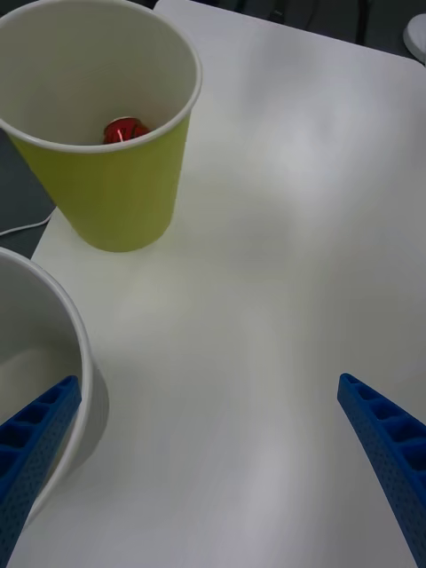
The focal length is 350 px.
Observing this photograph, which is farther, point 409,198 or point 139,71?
point 409,198

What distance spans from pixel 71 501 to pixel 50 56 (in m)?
0.50

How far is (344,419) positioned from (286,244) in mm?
264

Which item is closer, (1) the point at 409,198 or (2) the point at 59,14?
(2) the point at 59,14

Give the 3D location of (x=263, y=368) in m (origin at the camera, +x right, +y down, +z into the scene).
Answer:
(0.069, 0.111, 0.468)

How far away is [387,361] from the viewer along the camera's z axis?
0.49m

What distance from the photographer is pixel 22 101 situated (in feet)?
1.26

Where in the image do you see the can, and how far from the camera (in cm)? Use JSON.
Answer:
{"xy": [124, 131], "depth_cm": 45.2}

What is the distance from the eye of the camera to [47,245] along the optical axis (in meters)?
0.50

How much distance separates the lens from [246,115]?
648 millimetres

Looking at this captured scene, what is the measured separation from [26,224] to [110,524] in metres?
1.26

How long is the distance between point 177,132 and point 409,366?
1.447ft

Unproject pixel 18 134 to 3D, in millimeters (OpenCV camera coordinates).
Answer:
(-157, -123, 280)

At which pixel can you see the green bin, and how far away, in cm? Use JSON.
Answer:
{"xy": [124, 195], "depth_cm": 36.8}

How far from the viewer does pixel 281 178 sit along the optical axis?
1.969 feet

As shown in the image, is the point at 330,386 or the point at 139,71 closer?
the point at 139,71

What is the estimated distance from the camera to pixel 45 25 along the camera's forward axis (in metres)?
0.36

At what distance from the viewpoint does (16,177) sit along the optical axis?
1431 millimetres

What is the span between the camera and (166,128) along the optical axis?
306 mm
